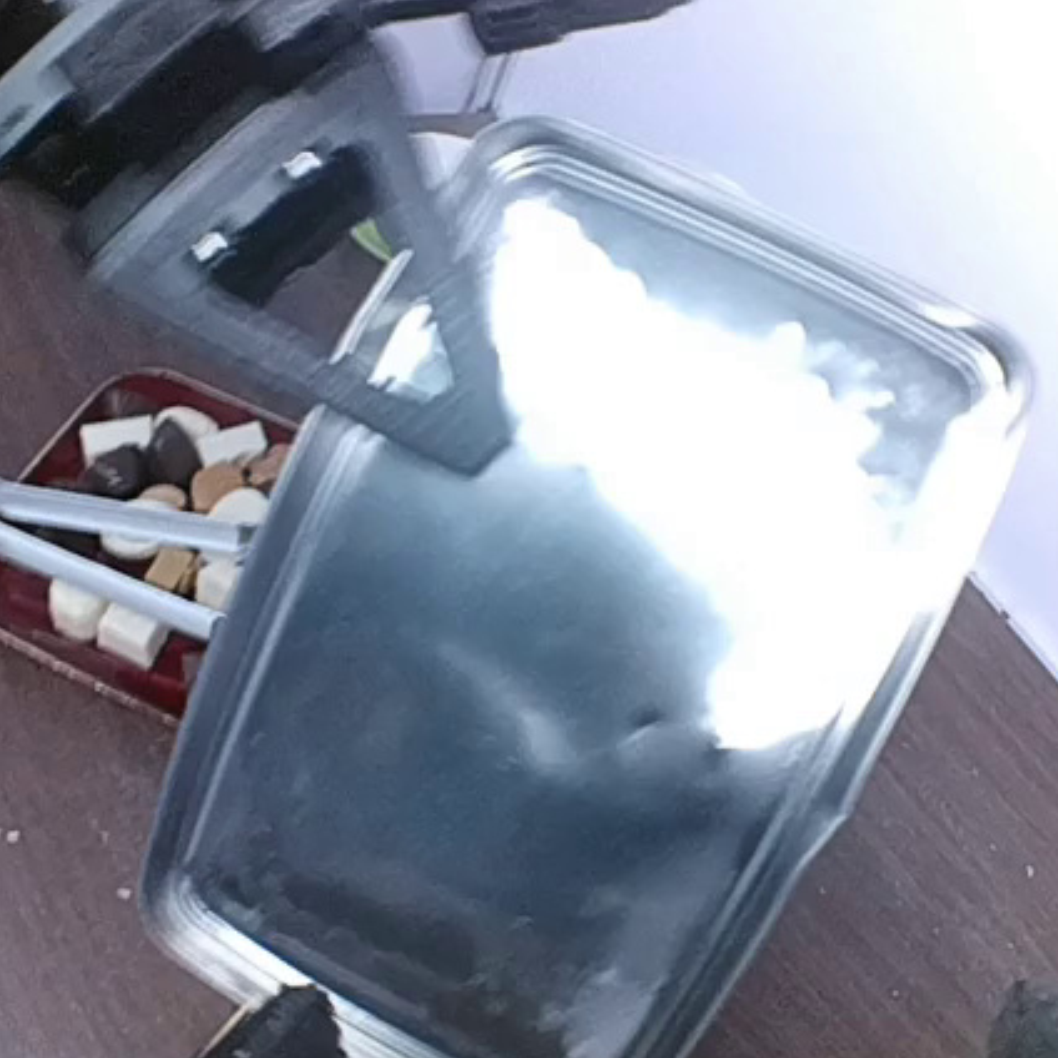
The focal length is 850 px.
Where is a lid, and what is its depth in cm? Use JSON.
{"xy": [532, 727], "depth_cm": 15.9}
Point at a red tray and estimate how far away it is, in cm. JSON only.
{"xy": [1, 597], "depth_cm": 29.0}
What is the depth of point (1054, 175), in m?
0.471
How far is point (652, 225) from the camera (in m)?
0.153
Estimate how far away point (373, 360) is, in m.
0.146
